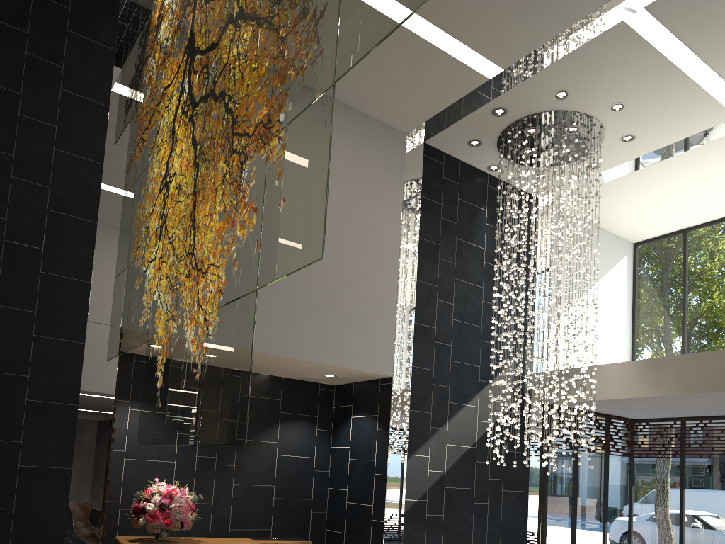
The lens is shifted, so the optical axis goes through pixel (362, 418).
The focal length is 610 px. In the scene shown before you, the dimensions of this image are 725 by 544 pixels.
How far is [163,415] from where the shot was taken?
9.68 feet

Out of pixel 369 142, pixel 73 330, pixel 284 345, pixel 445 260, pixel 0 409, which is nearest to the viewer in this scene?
pixel 0 409

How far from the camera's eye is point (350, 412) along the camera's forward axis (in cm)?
818

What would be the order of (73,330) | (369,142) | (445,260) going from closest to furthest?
(73,330)
(369,142)
(445,260)

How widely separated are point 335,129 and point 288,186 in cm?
568

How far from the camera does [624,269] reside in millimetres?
10601

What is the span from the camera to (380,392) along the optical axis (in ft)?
25.2

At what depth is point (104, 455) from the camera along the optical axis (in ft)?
18.1

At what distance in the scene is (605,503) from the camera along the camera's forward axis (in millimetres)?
9920

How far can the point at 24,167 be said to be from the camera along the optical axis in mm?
5234

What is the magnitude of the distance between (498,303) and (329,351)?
118 inches

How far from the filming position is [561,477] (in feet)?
30.7

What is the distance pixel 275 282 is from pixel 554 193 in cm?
376

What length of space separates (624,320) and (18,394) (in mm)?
9291

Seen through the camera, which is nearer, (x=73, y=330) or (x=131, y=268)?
(x=131, y=268)

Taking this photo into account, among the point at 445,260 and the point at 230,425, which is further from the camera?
the point at 445,260

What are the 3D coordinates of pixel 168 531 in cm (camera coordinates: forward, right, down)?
(634, -201, 117)

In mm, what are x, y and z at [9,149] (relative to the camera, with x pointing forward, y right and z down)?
(5173, -2991, -2278)

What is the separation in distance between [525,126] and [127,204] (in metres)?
5.38

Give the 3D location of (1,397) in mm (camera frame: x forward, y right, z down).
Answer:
(5069, -2995, -180)

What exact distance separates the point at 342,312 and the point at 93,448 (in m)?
3.10

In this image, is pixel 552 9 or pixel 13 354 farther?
pixel 552 9

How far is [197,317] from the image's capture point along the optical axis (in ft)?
8.90
